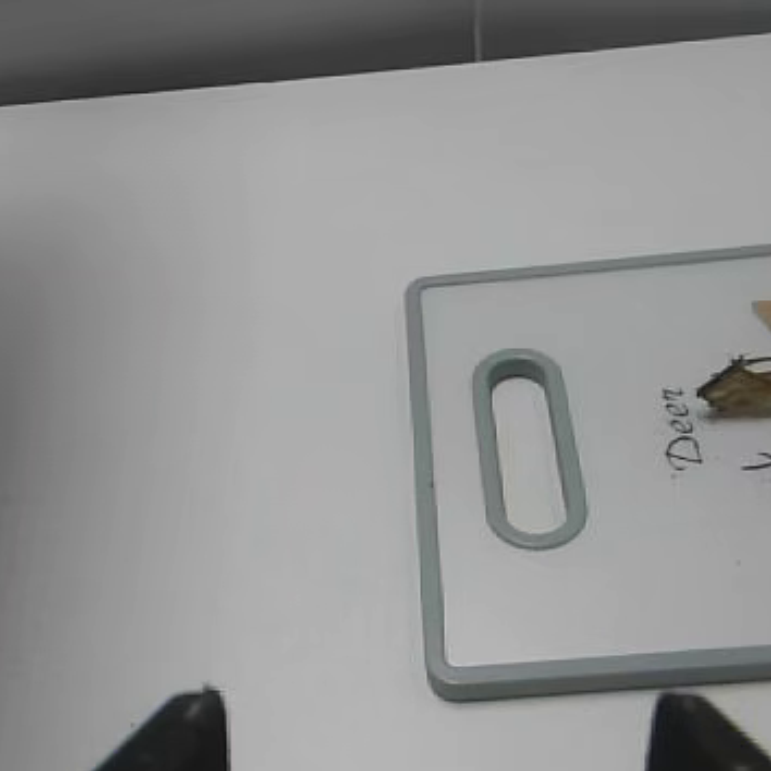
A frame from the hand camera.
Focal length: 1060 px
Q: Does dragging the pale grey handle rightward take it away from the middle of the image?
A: yes
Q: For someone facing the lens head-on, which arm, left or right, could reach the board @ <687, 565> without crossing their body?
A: left
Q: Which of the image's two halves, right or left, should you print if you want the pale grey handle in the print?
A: right
